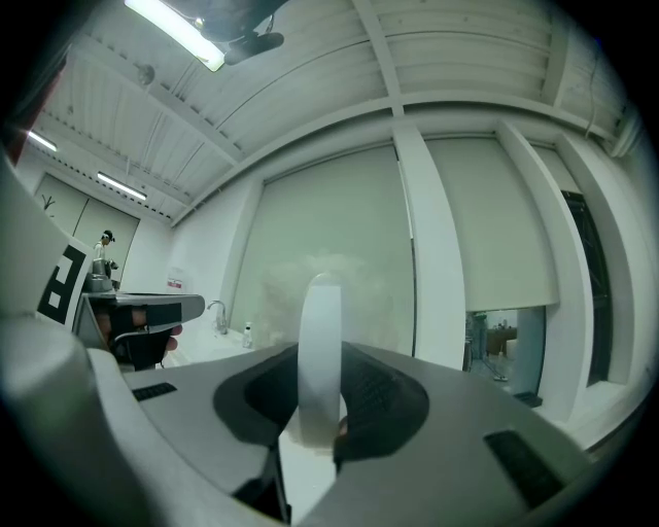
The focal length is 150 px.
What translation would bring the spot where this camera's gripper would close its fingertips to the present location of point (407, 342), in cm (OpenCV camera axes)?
(43.7, 38.5, 65.3)

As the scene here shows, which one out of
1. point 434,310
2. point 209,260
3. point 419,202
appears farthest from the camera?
point 209,260

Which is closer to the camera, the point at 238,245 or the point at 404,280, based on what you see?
the point at 404,280

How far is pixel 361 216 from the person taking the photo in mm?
1114

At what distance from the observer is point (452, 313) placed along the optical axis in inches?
22.90

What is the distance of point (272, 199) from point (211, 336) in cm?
149.4

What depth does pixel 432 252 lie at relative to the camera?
2.299 ft

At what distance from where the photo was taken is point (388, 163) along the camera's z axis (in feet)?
3.842

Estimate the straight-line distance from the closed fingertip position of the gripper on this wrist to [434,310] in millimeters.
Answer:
727

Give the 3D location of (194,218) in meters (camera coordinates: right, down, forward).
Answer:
(-2.647, -0.869, 2.439)

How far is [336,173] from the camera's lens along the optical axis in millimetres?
1370

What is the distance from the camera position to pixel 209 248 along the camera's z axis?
5.511 ft

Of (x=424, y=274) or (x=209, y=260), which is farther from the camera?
(x=209, y=260)

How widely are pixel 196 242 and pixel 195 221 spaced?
0.730 metres

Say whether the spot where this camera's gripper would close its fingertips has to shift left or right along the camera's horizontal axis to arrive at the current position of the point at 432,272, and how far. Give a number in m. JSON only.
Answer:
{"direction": "right", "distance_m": 0.506}

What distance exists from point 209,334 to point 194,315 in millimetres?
1332

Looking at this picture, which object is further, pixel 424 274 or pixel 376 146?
pixel 376 146

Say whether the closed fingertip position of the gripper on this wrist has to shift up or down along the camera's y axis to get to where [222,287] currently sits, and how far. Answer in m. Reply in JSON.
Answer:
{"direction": "down", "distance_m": 0.186}

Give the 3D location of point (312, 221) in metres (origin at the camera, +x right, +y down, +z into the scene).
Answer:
(-0.143, -0.349, 1.292)

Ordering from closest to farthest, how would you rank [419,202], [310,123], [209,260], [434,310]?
[434,310] < [419,202] < [310,123] < [209,260]

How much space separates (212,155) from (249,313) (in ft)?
7.090

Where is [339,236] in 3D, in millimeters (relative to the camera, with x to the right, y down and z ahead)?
(72, -198, 1140)

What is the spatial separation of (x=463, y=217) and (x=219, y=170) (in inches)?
115.37

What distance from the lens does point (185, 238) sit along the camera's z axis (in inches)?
92.66

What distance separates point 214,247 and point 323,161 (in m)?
1.587

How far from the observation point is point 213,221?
1.865 metres

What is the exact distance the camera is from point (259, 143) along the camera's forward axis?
1.551 m
